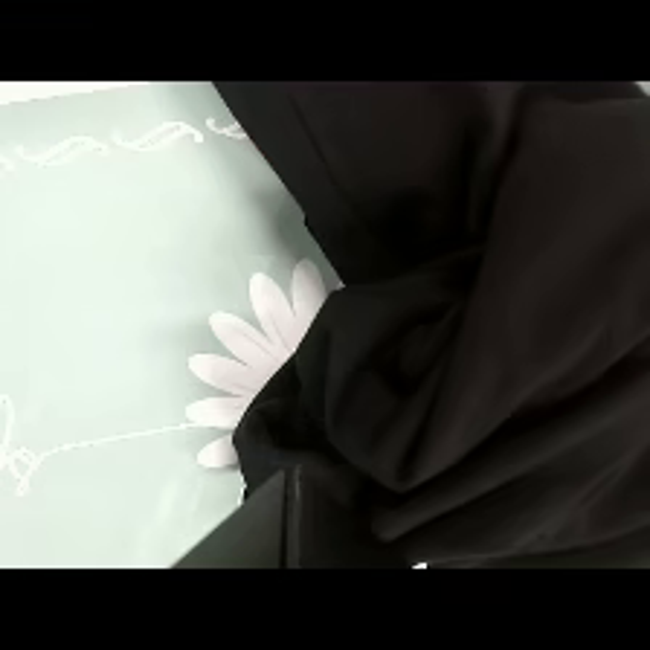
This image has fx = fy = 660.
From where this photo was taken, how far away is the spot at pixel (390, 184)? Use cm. Roughly 25.6 cm.
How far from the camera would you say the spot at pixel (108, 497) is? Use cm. Roughly 31.1 cm.
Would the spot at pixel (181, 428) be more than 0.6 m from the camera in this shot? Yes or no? No.
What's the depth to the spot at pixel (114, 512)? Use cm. Roughly 31.4 cm.
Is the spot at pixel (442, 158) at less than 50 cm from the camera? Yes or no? Yes.
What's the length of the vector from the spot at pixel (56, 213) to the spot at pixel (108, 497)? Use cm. Roughly 13.1 cm.
